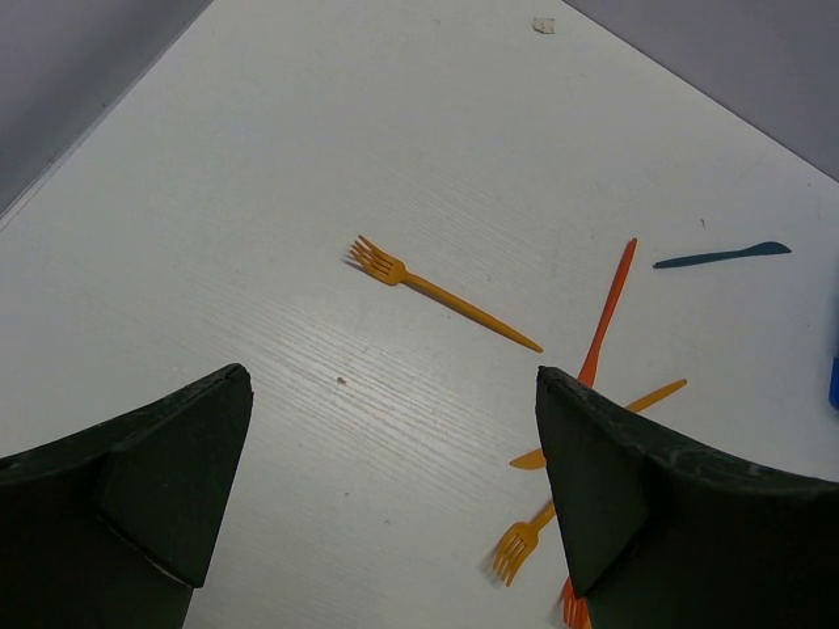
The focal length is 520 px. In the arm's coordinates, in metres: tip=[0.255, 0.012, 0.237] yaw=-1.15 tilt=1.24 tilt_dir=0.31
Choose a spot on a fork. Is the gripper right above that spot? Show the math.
Fork: at (388, 269)
Where the gripper would land: (302, 447)
Offset right in the image ≈ 0.058 m
Offset up in the image ≈ 0.139 m
Image right, in the arm's axes = (cos(yaw), sin(yaw)) = (cos(-1.15), sin(-1.15)) = (0.408, -0.913)
Image up, in the arm's axes = (-sin(yaw), cos(yaw)) = (0.913, 0.408)
Move = offset right * image right + offset up * image up = 0.058 * (0.408, -0.913) + 0.139 * (0.913, 0.408) = (0.151, 0.004) m
Goal = tip + move = (0.255, 0.012) + (0.151, 0.004) = (0.406, 0.016) m
Distance to move = sqrt(0.151^2 + 0.004^2) = 0.151 m
Lined up (within 0.02 m)? 0.151 >= 0.02, so no
